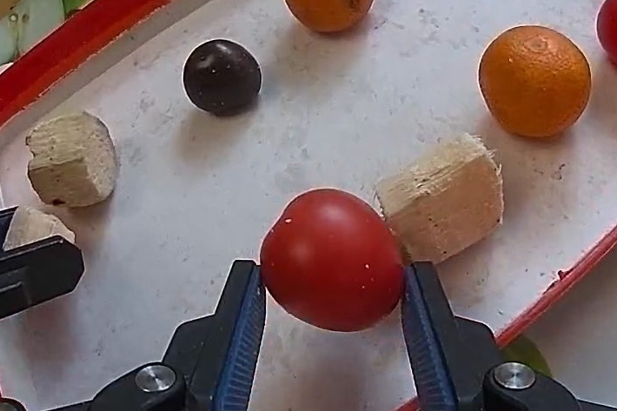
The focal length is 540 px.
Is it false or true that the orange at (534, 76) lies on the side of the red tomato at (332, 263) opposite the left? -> true
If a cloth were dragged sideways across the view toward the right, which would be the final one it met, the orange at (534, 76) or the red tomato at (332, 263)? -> the orange
